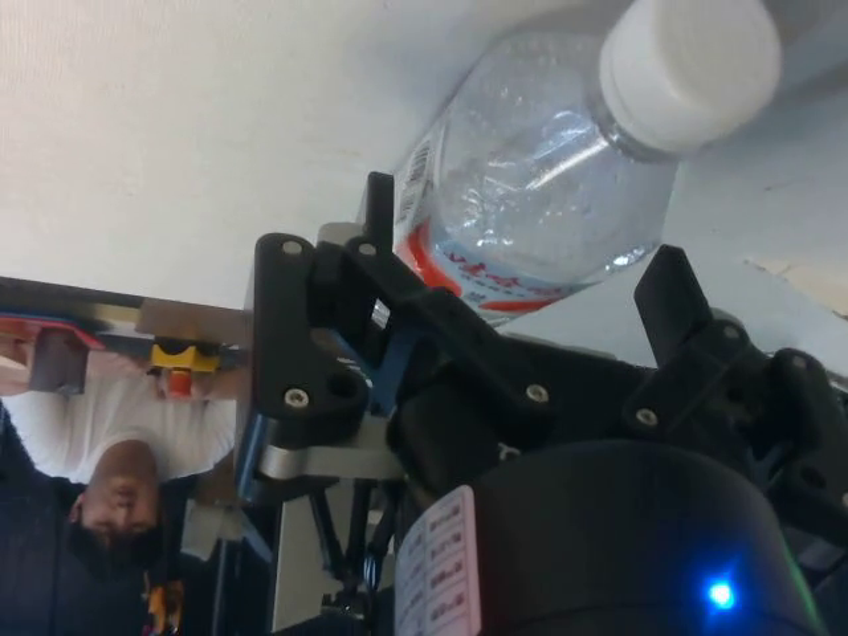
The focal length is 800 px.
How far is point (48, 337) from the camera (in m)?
1.251
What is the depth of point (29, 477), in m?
3.911
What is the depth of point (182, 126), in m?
0.296
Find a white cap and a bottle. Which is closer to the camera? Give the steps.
White cap: pixel (690, 66), depth: about 15.0 cm
Bottle: pixel (534, 192), depth: about 19.5 cm
Depths: 15.0 < 19.5
Closer to the camera: white cap
